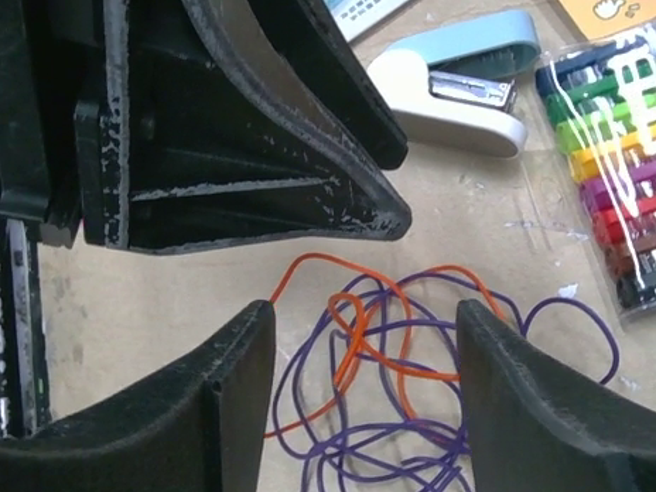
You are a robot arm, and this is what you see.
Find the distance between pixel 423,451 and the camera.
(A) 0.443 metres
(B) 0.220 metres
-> B
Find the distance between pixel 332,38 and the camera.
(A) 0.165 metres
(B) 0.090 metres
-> A
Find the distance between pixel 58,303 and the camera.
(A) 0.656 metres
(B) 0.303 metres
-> B
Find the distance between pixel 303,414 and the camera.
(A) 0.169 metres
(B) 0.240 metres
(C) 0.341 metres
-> B
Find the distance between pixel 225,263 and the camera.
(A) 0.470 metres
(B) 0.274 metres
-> B
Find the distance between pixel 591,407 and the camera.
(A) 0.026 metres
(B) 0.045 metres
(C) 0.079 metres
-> C
